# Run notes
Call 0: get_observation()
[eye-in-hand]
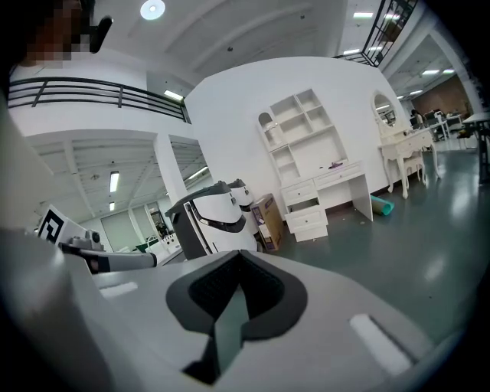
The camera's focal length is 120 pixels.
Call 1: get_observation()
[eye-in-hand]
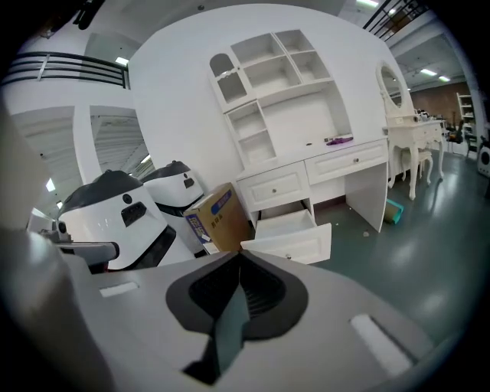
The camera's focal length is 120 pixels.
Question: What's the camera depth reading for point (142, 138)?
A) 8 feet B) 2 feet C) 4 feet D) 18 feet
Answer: A) 8 feet

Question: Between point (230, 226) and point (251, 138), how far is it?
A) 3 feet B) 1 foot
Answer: A) 3 feet

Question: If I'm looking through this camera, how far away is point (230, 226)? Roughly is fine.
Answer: 3 feet.

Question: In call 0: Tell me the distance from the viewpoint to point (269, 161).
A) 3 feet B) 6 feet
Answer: B) 6 feet

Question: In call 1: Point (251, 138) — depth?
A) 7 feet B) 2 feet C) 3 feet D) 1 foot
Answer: C) 3 feet

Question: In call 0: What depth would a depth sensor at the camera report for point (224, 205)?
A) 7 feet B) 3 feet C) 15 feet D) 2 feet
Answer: B) 3 feet

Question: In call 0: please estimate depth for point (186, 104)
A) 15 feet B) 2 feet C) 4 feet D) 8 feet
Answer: D) 8 feet

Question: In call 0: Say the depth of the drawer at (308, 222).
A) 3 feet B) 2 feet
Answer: A) 3 feet

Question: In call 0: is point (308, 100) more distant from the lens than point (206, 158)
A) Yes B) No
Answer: B) No

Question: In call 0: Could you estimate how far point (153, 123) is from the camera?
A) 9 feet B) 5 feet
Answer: B) 5 feet

